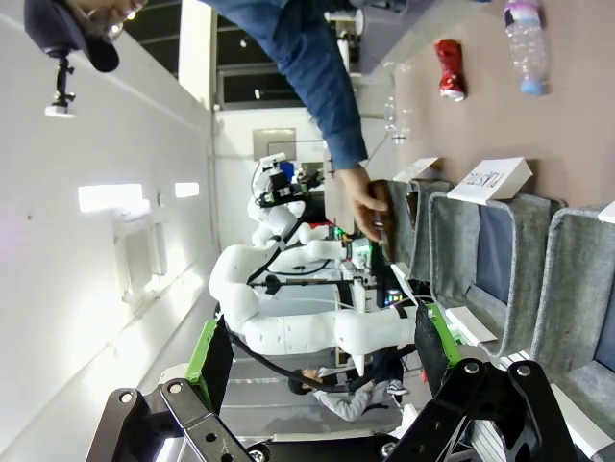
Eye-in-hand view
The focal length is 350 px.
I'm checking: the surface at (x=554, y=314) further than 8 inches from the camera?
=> yes
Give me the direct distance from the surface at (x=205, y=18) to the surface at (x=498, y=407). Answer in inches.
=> approximately 217.2 inches
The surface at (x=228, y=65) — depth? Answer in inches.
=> approximately 189.9 inches
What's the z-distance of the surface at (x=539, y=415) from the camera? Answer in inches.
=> approximately 2.8 inches
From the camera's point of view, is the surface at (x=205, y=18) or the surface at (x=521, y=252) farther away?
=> the surface at (x=205, y=18)
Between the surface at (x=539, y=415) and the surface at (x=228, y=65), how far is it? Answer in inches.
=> approximately 220.0 inches
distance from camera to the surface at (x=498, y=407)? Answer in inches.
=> approximately 3.4 inches
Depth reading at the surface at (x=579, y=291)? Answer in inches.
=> approximately 11.6 inches
